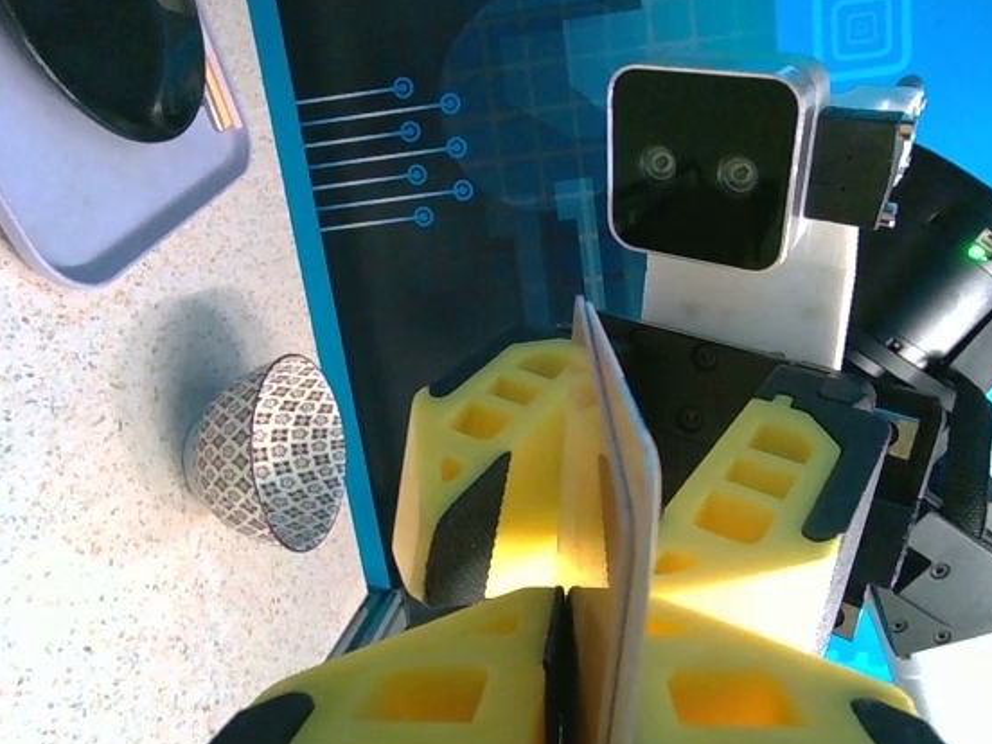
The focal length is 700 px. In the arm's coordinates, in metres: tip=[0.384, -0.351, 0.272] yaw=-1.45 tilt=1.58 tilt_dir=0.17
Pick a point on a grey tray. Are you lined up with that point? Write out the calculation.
Grey tray: pixel (105, 203)
Where the gripper would land if lowered vertically: (580, 620)
Gap right in the image ≈ -0.035 m
Gap up in the image ≈ 0.282 m
Image right, in the arm's axes = (cos(yaw), sin(yaw)) = (cos(-1.45), sin(-1.45)) = (0.121, -0.993)
Image up, in the arm's axes = (-sin(yaw), cos(yaw)) = (0.993, 0.121)
Move = gap right · image right + gap up · image up = -0.035 · (0.121, -0.993) + 0.282 · (0.993, 0.121) = (0.276, 0.069) m
Target = tip + move = (0.384, -0.351) + (0.276, 0.069) = (0.660, -0.282) m
Distance to move = √(0.276² + 0.069²) = 0.284 m
Lined up (within 0.02 m)? 0.284 ≥ 0.02, so no
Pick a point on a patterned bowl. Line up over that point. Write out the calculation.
Patterned bowl: pixel (268, 451)
Where the gripper would land if lowered vertically: (580, 620)
Gap right in the image ≈ 0.125 m (measured in the arm's xy plane; from this camera angle, the point appears left of the landing spot)
Gap up in the image ≈ 0.293 m
Image right, in the arm's axes = (cos(yaw), sin(yaw)) = (cos(-1.45), sin(-1.45)) = (0.121, -0.993)
Image up, in the arm's axes = (-sin(yaw), cos(yaw)) = (0.993, 0.121)
Move = gap right · image right + gap up · image up = 0.125 · (0.121, -0.993) + 0.293 · (0.993, 0.121) = (0.306, -0.089) m
Target = tip + move = (0.384, -0.351) + (0.306, -0.089) = (0.690, -0.440) m
Distance to move = √(0.306² + (-0.089)²) = 0.319 m
Lined up before the move (within 0.02 m)? 0.319 ≥ 0.02, so no
